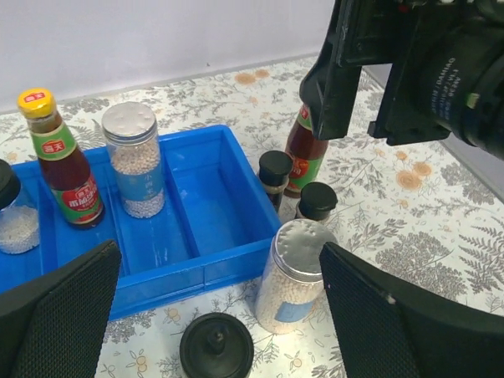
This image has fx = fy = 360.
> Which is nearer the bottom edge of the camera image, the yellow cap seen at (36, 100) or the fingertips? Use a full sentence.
The fingertips are nearer the bottom of the camera image than the yellow cap seen at (36, 100).
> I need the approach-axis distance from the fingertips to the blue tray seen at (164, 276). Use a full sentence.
For the fingertips to be even with the blue tray seen at (164, 276), the arm must advance 0.093 meters.
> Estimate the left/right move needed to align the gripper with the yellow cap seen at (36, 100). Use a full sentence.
To line the gripper up with the yellow cap seen at (36, 100), it needs to move 0.177 meters left.
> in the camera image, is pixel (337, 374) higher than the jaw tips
No.
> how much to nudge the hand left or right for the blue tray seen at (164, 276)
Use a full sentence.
Laterally, the blue tray seen at (164, 276) lies away from the gripper tips by 0.060 meters left.
